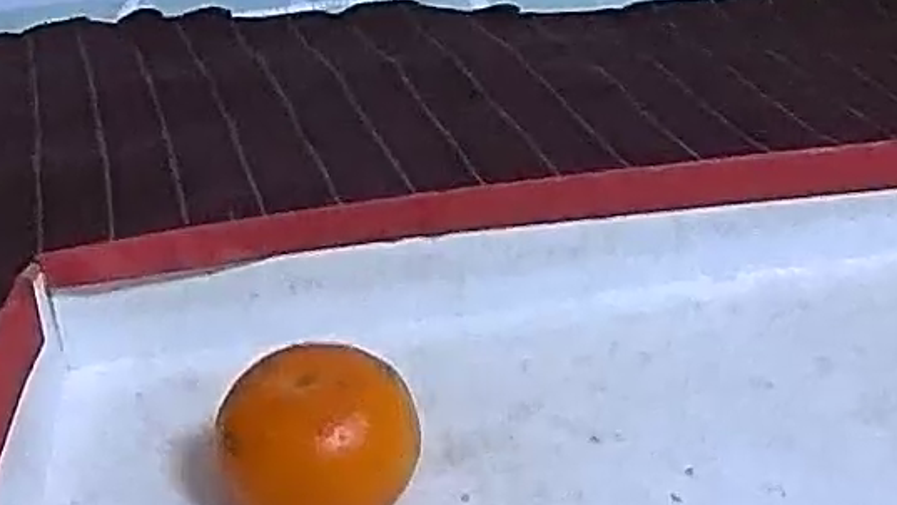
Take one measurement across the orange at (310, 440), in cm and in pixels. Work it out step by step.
Real size ~ 4.2 cm
Opposite edges: (216, 440), (420, 440)
Size in the image = 420 - 216 = 204 px
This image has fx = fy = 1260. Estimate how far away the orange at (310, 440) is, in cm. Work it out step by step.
Distance = focal length * real size / size in the image = 1260 * 4.2 / 204 = 25.9 cm
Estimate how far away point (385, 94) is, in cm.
48.6
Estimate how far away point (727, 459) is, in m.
0.27
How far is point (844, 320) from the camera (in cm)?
31.1
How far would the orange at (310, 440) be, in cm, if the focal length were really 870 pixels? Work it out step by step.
Distance = focal length * real size / size in the image = 870 * 4.2 / 204 = 17.9 cm
